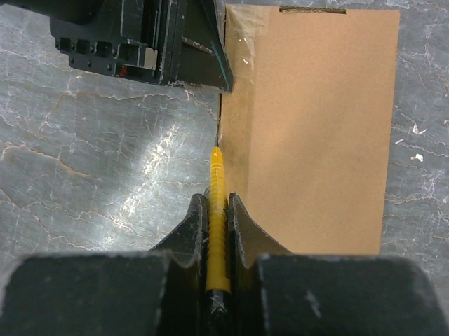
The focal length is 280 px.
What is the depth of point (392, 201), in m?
0.244
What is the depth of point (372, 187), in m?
0.221
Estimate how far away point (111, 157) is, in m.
0.248
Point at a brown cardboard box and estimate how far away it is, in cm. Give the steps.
Position in the image: (306, 119)
Edges: (220, 123), (389, 135)
Span in pixels = sqrt((389 - 220)^2 + (135 - 123)^2) = 169 px
True span: about 13.6 cm
Depth = focal length * true span / span in pixels = 280 * 13.6 / 169 = 22.5 cm
